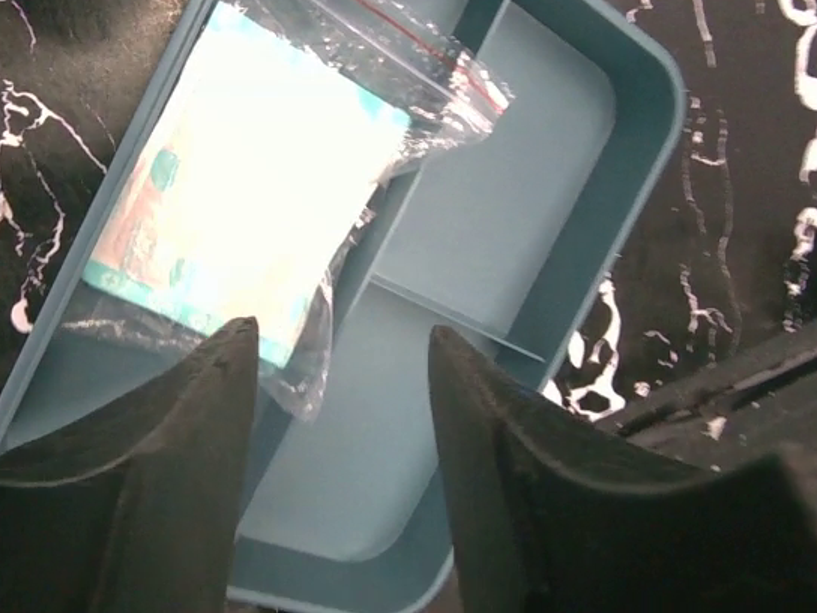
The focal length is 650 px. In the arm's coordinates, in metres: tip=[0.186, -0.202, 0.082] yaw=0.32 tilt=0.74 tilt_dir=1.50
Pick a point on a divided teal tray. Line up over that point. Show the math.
Divided teal tray: at (491, 242)
Going straight down, the gripper lands at: (284, 285)
Error right in the picture ≈ 0.078 m
Error up in the picture ≈ 0.007 m
Picture right, in the arm's axes = (cos(yaw), sin(yaw)) = (cos(0.32), sin(0.32)) = (0.949, 0.315)
Picture up, in the arm's axes = (-sin(yaw), cos(yaw)) = (-0.315, 0.949)
Move = error right × picture right + error up × picture up = 0.078 × (0.949, 0.315) + 0.007 × (-0.315, 0.949) = (0.072, 0.031) m
Goal = tip + move = (0.186, -0.202) + (0.072, 0.031) = (0.258, -0.171) m
Distance to move = √(0.072² + 0.031²) = 0.078 m
Already lined up (within 0.02 m)? 0.078 ≥ 0.02, so no
